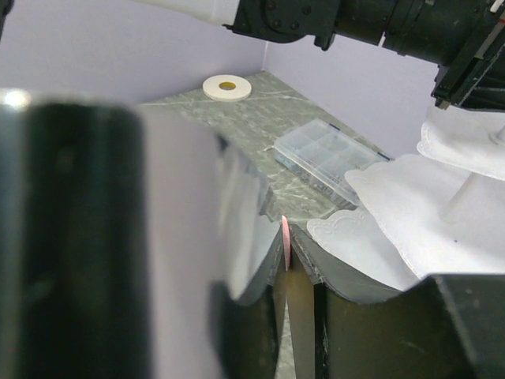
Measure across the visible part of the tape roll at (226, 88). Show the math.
Real size ≈ 11.9 cm
Opposite edges: (203, 88), (251, 88)
Size in pixels = 251 - 203 = 48 px
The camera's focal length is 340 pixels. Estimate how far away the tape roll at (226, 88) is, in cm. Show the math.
Distance from the camera = focal length · real size / size in pixels = 340 · 11.9 / 48 = 84.3 cm
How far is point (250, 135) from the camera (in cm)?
73.1
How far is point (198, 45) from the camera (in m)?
0.81
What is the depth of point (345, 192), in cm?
57.7
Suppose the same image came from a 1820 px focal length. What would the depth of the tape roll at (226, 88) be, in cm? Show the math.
Distance from the camera = focal length · real size / size in pixels = 1820 · 11.9 / 48 = 451.2 cm
